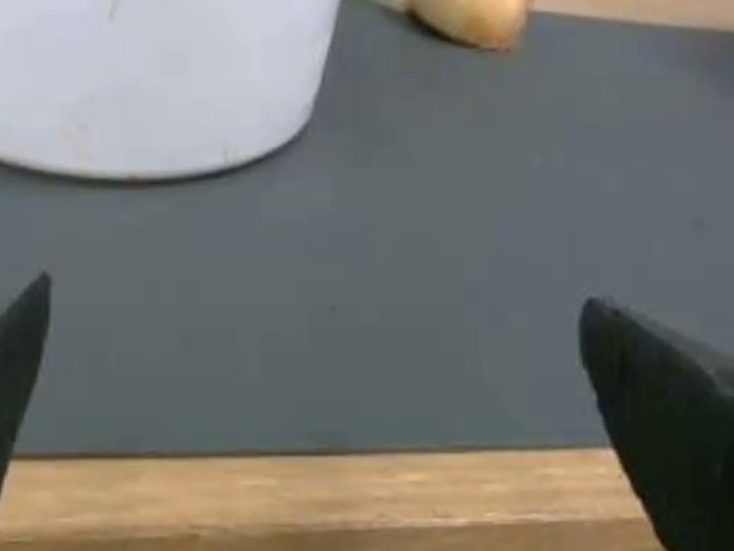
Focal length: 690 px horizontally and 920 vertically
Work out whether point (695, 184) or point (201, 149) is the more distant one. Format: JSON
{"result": "point (695, 184)"}
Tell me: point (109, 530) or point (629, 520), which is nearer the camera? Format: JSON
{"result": "point (109, 530)"}
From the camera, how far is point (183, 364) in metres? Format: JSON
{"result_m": 0.196}
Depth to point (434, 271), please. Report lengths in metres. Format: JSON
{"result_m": 0.265}
